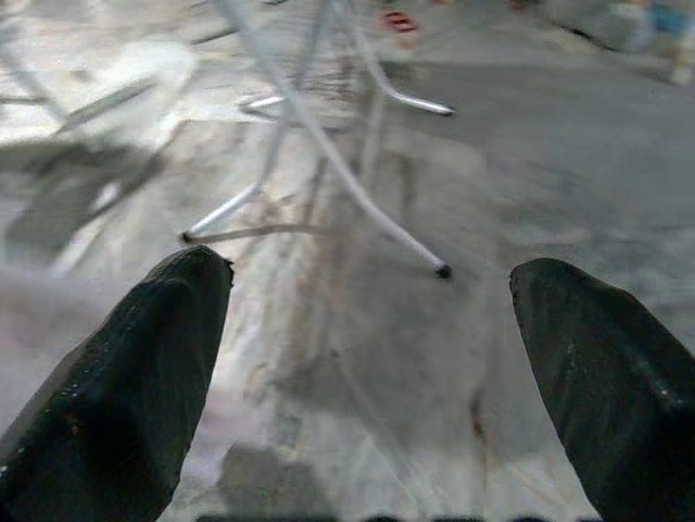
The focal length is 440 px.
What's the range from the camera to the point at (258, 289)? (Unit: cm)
92.9 centimetres

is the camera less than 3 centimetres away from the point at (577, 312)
no

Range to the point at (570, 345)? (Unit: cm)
7.7 centimetres

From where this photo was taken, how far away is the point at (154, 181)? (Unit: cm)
114.9 centimetres

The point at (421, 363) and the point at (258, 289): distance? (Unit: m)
0.366 metres

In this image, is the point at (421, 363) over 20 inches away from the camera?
yes

